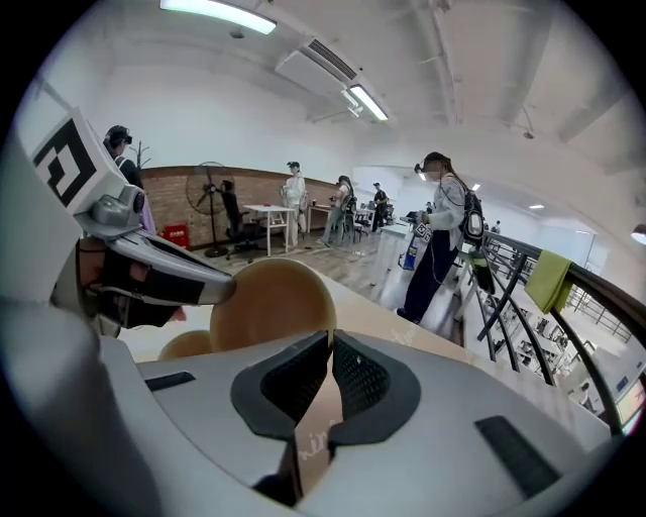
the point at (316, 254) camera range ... 258.8 cm
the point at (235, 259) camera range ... 204.8 cm
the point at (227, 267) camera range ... 181.8 cm
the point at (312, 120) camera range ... 262.9 cm
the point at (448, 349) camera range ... 24.7 cm
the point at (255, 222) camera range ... 197.0 cm
